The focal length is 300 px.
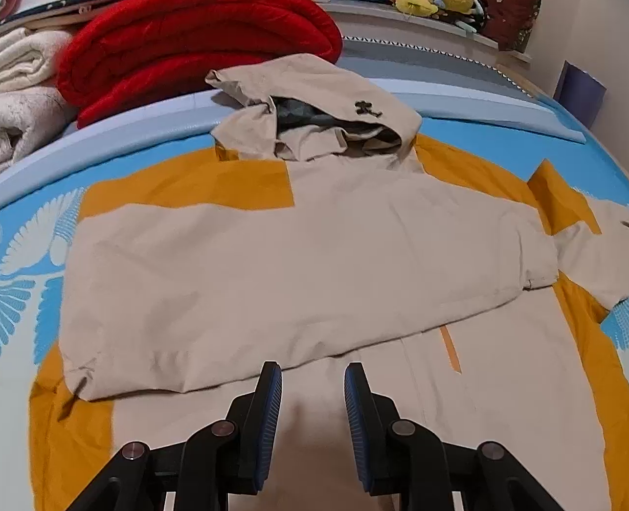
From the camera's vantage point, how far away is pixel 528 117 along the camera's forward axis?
1.866ft

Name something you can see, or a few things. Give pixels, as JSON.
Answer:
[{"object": "red blanket", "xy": [198, 34]}]

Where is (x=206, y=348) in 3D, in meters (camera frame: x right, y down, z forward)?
(-0.079, 0.066, 0.200)

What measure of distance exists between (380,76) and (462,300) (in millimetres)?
591

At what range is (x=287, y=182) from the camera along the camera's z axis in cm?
29.6

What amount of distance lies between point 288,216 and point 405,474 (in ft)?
0.797

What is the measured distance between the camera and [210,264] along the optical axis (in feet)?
0.791

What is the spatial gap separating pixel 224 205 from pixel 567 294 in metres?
0.379

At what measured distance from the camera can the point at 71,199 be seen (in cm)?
32.9

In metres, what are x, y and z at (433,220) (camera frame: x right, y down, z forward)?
(0.124, -0.039, 0.297)

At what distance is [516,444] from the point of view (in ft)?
0.524

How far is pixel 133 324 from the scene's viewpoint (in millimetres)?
199

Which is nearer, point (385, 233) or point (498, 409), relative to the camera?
point (498, 409)

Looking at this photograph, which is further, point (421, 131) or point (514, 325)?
point (421, 131)

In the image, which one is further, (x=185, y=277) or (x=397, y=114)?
(x=397, y=114)

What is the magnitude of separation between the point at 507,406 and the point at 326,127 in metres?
0.374

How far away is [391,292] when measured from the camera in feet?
0.794

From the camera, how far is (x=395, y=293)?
0.795ft
